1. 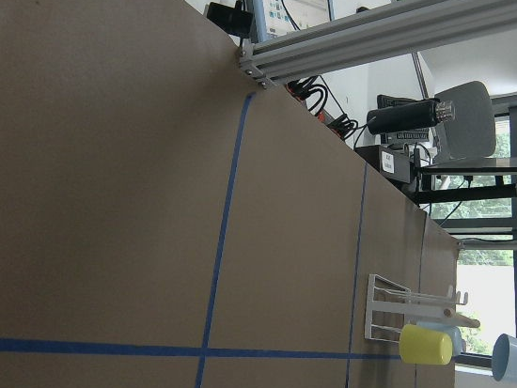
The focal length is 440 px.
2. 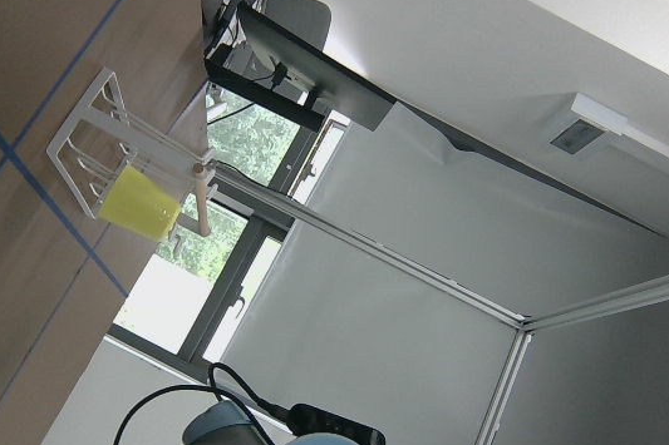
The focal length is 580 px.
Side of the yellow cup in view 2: left.
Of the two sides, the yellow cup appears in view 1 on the right.
